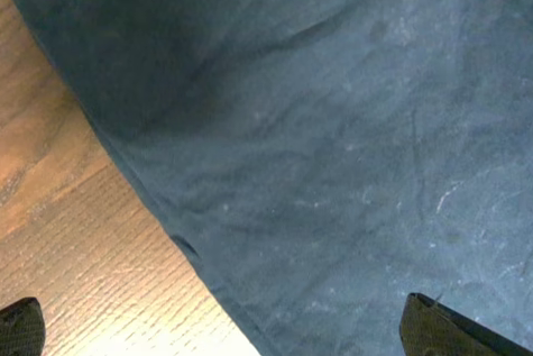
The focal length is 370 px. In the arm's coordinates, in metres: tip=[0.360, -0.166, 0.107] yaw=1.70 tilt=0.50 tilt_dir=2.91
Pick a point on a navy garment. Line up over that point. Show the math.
Navy garment: pixel (346, 161)
Spot straight below the gripper: (181, 262)
Gap right in the picture ≈ 0.093 m
Gap up in the picture ≈ 0.058 m
Picture right, in the arm's axes = (cos(yaw), sin(yaw)) = (cos(1.70), sin(1.70)) = (-0.129, 0.992)
Picture up, in the arm's axes = (-sin(yaw), cos(yaw)) = (-0.992, -0.129)
Move = gap right · picture right + gap up · picture up = 0.093 · (-0.129, 0.992) + 0.058 · (-0.992, -0.129) = (-0.070, 0.085) m
Goal = tip + move = (0.360, -0.166) + (-0.070, 0.085) = (0.290, -0.081) m
Length of the move = √((-0.070)² + 0.085²) = 0.110 m
Lined up to begin with (within 0.02 m)? 0.110 ≥ 0.02, so no
